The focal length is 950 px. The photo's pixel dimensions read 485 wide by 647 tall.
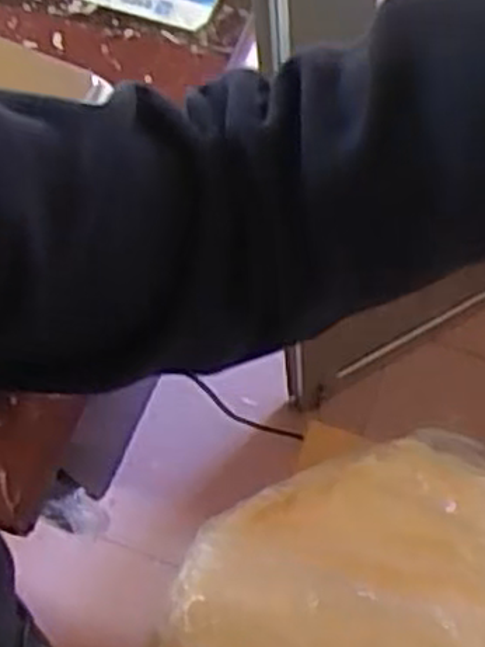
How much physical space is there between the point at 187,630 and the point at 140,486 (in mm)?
613

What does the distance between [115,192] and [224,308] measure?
5.6 cm

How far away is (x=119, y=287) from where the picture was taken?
0.330 metres

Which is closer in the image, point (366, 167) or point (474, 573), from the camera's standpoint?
point (366, 167)

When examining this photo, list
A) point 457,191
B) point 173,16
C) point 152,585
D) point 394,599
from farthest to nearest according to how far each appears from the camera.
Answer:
point 152,585 > point 173,16 > point 394,599 > point 457,191

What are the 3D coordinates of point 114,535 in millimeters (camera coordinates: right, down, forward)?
(-198, 329, 1484)

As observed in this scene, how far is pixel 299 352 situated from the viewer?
1.482 metres

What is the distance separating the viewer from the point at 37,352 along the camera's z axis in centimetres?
34.4

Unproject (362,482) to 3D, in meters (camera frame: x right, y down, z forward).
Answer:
(0.119, 0.157, 0.936)

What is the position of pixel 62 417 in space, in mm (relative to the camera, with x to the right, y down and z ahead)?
(-150, 79, 803)

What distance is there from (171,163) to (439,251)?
9.9cm

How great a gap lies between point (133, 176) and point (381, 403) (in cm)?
136.1

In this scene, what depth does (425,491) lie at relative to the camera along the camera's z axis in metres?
0.924

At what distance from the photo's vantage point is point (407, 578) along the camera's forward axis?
86.0 cm

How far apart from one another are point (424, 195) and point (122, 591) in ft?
4.201

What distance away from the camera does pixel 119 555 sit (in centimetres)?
147.9

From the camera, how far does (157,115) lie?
346mm

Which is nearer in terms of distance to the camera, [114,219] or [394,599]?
[114,219]

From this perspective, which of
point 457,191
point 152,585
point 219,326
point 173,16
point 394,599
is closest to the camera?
point 457,191

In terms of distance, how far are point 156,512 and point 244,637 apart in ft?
1.973

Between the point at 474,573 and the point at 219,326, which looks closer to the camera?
the point at 219,326

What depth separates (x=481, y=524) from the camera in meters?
0.894

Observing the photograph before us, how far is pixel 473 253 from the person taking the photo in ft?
1.093
